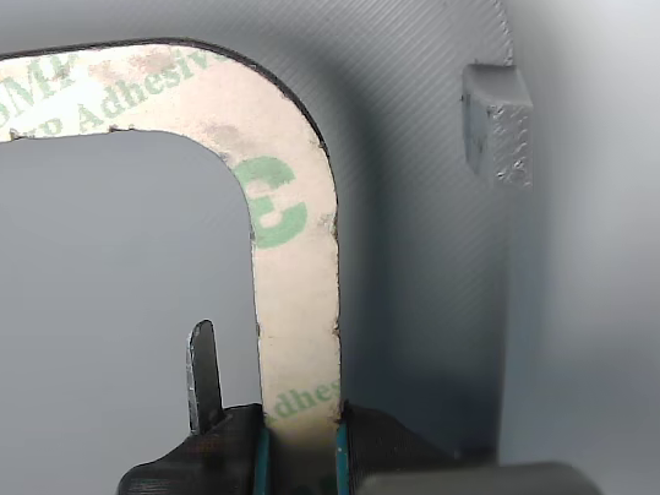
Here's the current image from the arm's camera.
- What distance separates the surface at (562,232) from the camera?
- Estimated at 19.1 centimetres.
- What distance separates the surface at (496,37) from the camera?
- Estimated at 12.2 centimetres.
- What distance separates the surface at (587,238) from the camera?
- Estimated at 19.1 centimetres.
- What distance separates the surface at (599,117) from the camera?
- Estimated at 17.7 centimetres.
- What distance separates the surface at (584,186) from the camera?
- Estimated at 18.5 centimetres.
